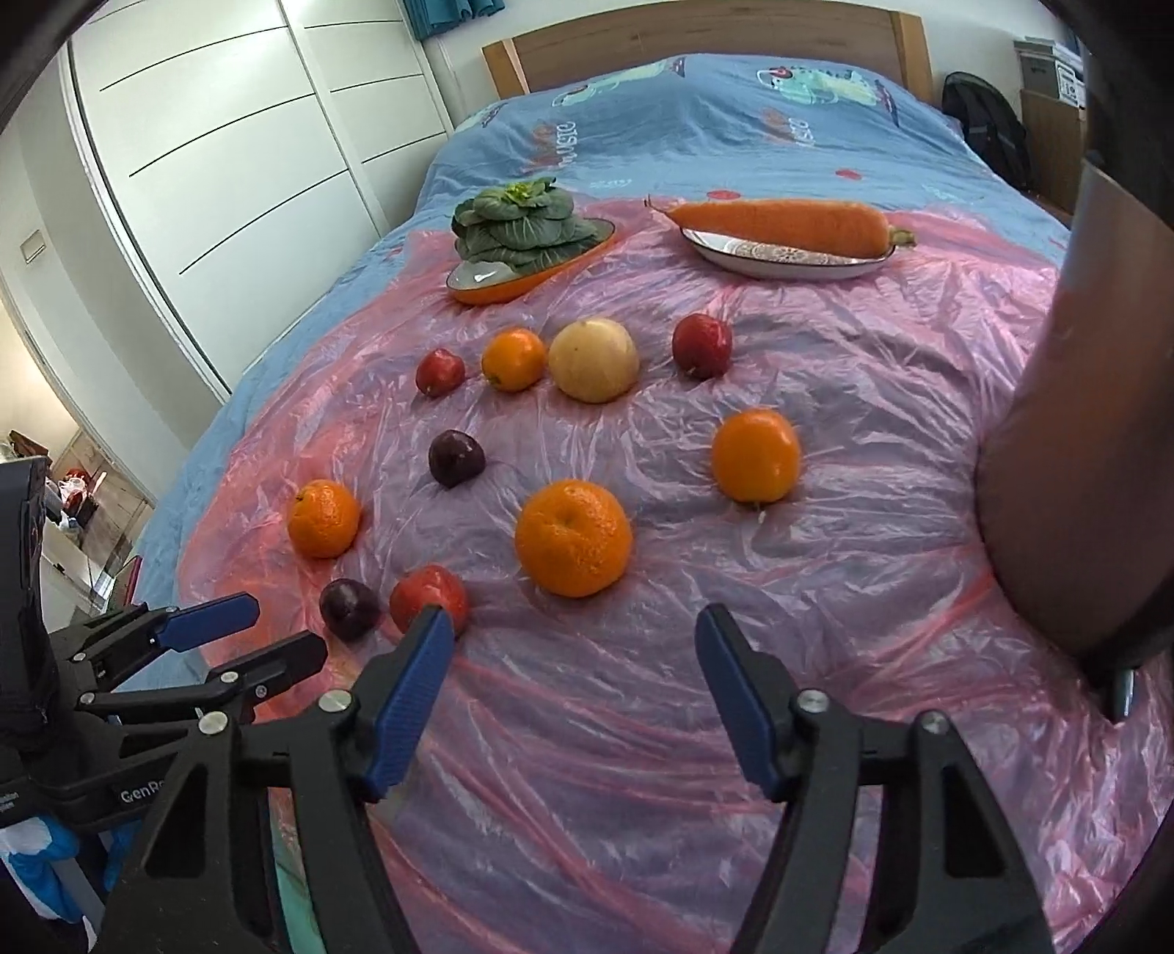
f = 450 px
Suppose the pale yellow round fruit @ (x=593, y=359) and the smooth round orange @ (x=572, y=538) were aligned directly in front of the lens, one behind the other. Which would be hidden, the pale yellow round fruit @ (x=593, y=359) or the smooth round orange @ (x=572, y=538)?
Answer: The pale yellow round fruit.
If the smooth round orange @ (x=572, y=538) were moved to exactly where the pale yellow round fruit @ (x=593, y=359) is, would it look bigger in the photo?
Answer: No.
